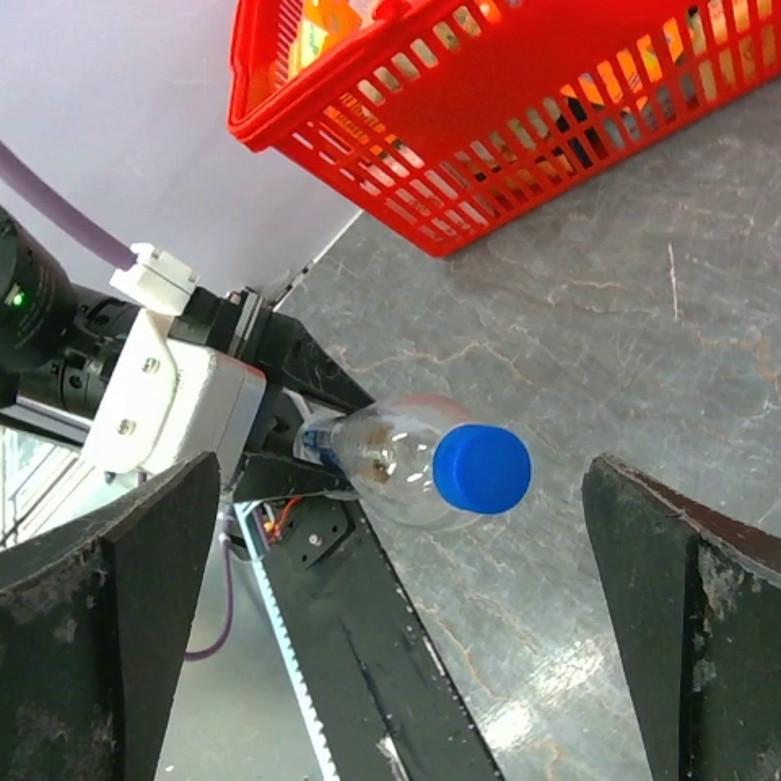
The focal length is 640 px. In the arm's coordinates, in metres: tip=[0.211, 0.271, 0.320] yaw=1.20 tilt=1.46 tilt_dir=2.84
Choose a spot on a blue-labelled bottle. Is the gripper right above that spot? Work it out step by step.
Blue-labelled bottle: at (431, 467)
Spot straight below the gripper: (711, 649)
Gap right in the image ≈ -0.030 m
Gap up in the image ≈ 0.031 m
Image right, in the arm's axes = (cos(yaw), sin(yaw)) = (cos(1.20), sin(1.20)) = (0.362, 0.932)
Image up, in the arm's axes = (-sin(yaw), cos(yaw)) = (-0.932, 0.362)
Move = gap right · image right + gap up · image up = -0.030 · (0.362, 0.932) + 0.031 · (-0.932, 0.362) = (-0.040, -0.017) m
Goal = tip + move = (0.211, 0.271) + (-0.040, -0.017) = (0.171, 0.254) m
Length of the move = √((-0.040)² + (-0.017)²) = 0.043 m
Lined up (within 0.02 m)? 0.043 ≥ 0.02, so no
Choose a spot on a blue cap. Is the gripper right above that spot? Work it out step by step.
Blue cap: at (482, 462)
Spot straight below the gripper: (711, 649)
Gap right in the image ≈ -0.010 m
Gap up in the image ≈ 0.027 m
Image right, in the arm's axes = (cos(yaw), sin(yaw)) = (cos(1.20), sin(1.20)) = (0.362, 0.932)
Image up, in the arm's axes = (-sin(yaw), cos(yaw)) = (-0.932, 0.362)
Move = gap right · image right + gap up · image up = -0.010 · (0.362, 0.932) + 0.027 · (-0.932, 0.362) = (-0.029, 0.000) m
Goal = tip + move = (0.211, 0.271) + (-0.029, 0.000) = (0.182, 0.271) m
Length of the move = √((-0.029)² + 0.000²) = 0.029 m
Lined up (within 0.02 m)? 0.029 ≥ 0.02, so no
